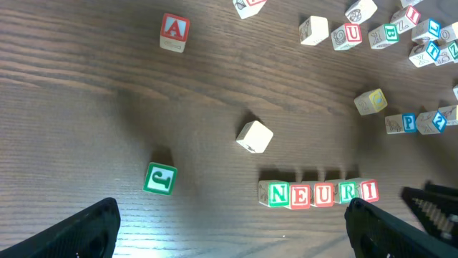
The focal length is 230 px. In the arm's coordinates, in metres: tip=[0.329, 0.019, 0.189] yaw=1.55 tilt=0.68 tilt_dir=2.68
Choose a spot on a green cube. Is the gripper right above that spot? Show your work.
Green cube: at (161, 175)
Going straight down, the gripper lands at: (176, 179)
Offset right in the picture ≈ -0.018 m
Offset up in the picture ≈ 0.007 m
Picture right, in the arm's axes = (cos(yaw), sin(yaw)) = (cos(1.55), sin(1.55)) = (0.021, 1.000)
Picture up, in the arm's axes = (-sin(yaw), cos(yaw)) = (-1.000, 0.021)
Move = offset right × picture right + offset up × picture up = -0.018 × (0.021, 1.000) + 0.007 × (-1.000, 0.021) = (-0.007, -0.018) m
Target = tip + move = (0.329, 0.019) + (-0.007, -0.018) = (0.322, 0.001) m
Distance to move = √((-0.007)² + (-0.018)²) = 0.019 m
Lined up (within 0.02 m)? 0.019 < 0.02, so yes
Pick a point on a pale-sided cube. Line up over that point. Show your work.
Pale-sided cube: at (255, 136)
Going straight down, the gripper lands at: (176, 179)
Offset right in the picture ≈ 0.090 m
Offset up in the picture ≈ 0.053 m
Picture right, in the arm's axes = (cos(yaw), sin(yaw)) = (cos(1.55), sin(1.55)) = (0.021, 1.000)
Picture up, in the arm's axes = (-sin(yaw), cos(yaw)) = (-1.000, 0.021)
Move = offset right × picture right + offset up × picture up = 0.090 × (0.021, 1.000) + 0.053 × (-1.000, 0.021) = (-0.051, 0.091) m
Target = tip + move = (0.329, 0.019) + (-0.051, 0.091) = (0.278, 0.110) m
Distance to move = √((-0.051)² + 0.091²) = 0.104 m
Lined up before moving (within 0.02 m)? 0.104 ≥ 0.02, so no
